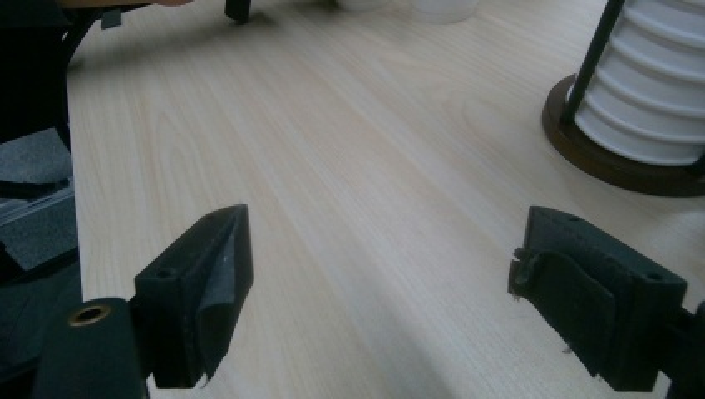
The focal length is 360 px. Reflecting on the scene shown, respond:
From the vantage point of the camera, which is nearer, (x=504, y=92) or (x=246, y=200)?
(x=246, y=200)

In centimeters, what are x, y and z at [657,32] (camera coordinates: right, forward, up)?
(12.9, 15.2, 7.0)

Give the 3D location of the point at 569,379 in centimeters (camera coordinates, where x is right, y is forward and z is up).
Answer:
(8.5, 14.0, -7.0)

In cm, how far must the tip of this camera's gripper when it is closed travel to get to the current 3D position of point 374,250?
7.5

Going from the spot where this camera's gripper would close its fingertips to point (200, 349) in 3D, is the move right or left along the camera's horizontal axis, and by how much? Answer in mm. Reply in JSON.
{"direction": "left", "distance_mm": 37}

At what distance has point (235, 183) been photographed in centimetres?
22.4

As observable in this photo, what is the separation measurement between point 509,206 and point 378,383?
11.3 cm

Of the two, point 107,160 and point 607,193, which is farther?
point 107,160

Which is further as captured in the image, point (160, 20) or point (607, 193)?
point (160, 20)

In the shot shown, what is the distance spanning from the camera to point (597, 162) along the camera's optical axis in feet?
0.642

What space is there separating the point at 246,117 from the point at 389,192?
0.128 m

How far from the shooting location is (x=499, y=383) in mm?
141

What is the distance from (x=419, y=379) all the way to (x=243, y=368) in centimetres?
7.4

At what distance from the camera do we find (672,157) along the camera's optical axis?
0.594 feet

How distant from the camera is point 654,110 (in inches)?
6.69

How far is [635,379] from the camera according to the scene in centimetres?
6.6

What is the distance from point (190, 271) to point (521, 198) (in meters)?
0.180

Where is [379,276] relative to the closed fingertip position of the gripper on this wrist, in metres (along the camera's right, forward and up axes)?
(0.005, 0.063, -0.031)

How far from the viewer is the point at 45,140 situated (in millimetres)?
1243

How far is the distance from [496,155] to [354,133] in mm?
91

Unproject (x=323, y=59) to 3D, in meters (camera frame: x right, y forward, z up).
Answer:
(-0.024, 0.309, 0.120)

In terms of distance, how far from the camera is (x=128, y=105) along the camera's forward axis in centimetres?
28.9

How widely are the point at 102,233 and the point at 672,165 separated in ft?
1.021

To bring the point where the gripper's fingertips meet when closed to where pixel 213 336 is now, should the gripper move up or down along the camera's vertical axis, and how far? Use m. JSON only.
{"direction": "down", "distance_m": 0.021}

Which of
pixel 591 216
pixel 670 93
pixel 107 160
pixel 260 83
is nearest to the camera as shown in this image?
pixel 670 93

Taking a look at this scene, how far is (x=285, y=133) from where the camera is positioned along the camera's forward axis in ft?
0.818

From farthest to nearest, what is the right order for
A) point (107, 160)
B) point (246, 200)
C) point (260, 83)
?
point (260, 83) → point (107, 160) → point (246, 200)
